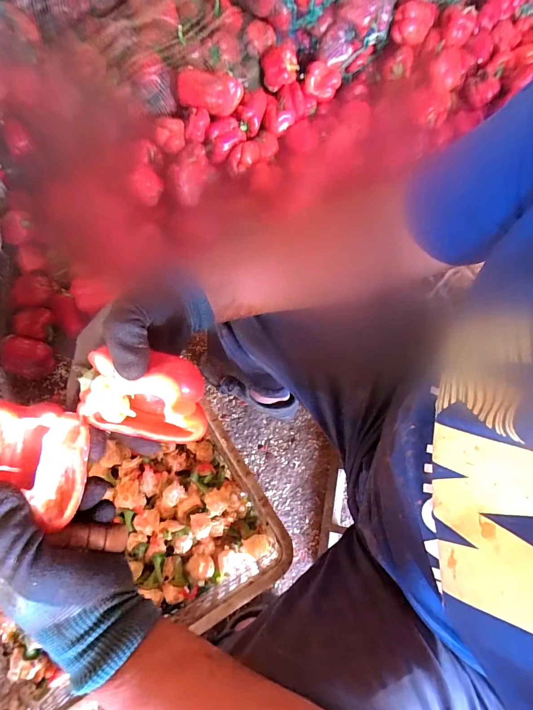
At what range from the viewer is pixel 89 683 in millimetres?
206

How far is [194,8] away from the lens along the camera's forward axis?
102.2 cm

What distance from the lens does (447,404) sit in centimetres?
24.3

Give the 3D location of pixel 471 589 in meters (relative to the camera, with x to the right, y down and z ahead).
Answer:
(0.111, 0.131, 0.188)

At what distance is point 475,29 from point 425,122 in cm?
32.7

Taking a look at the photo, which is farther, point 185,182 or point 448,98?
point 448,98

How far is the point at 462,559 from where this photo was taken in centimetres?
20.0

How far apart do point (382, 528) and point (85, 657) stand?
0.262 metres

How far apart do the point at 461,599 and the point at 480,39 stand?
163.3cm

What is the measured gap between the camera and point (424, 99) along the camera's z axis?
1192mm

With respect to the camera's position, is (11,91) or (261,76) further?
(261,76)

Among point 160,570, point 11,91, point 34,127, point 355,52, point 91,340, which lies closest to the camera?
point 91,340

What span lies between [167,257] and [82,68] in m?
0.474

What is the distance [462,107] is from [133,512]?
4.877 feet

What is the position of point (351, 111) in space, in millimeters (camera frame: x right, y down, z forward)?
(244, -704, 1152)

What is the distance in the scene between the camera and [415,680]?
0.904 feet

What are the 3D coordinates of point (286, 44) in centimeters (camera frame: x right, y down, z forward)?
(4.8, -86.2, 110.9)

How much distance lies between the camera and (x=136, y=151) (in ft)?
3.344

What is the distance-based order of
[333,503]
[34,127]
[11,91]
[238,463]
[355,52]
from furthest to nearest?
[355,52], [34,127], [11,91], [333,503], [238,463]

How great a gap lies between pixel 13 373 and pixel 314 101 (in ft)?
3.631

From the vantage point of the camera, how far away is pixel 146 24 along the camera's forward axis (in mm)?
1005

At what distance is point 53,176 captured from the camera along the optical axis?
1108 mm

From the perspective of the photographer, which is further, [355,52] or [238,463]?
[355,52]
